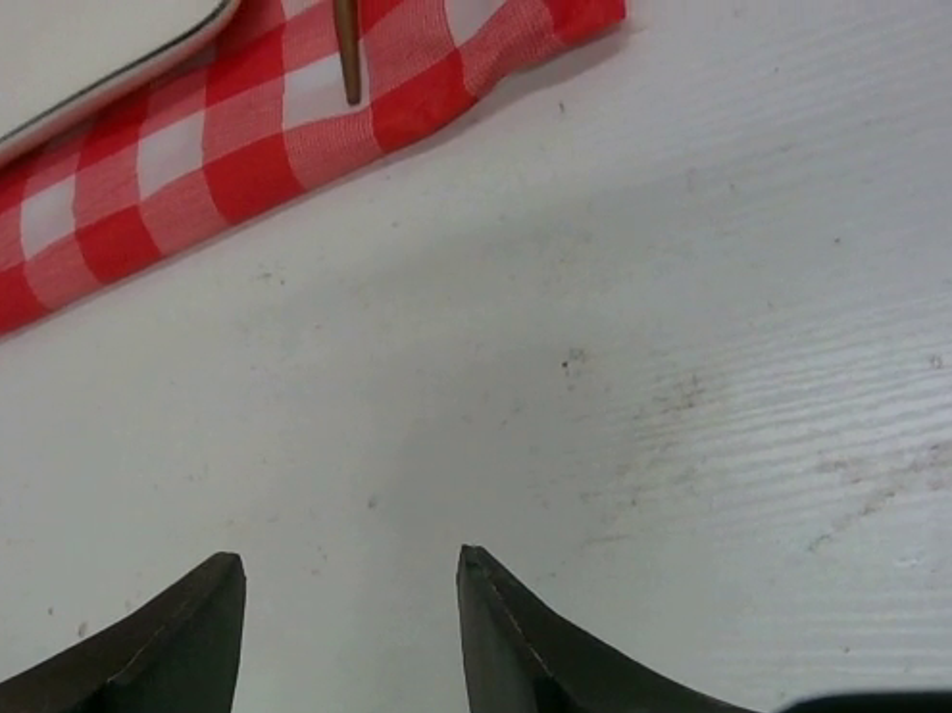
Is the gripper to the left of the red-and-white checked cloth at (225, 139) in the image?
Nope.
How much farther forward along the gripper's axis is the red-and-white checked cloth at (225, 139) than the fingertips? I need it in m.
0.176 meters along the approach axis.
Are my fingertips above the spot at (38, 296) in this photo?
Nope.
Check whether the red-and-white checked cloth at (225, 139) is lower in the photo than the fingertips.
Nope.
